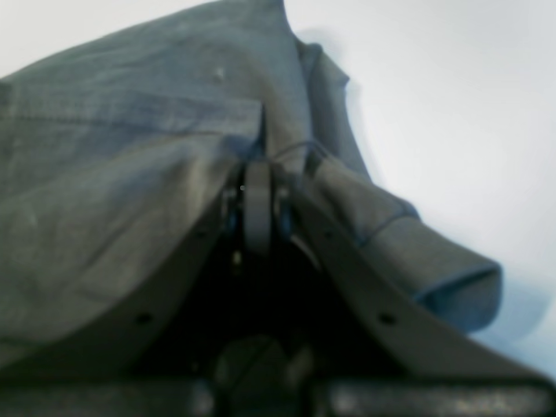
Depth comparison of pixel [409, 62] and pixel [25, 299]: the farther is pixel [409, 62].
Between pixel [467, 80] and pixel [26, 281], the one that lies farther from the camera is pixel [467, 80].
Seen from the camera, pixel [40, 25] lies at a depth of 9.1 inches.
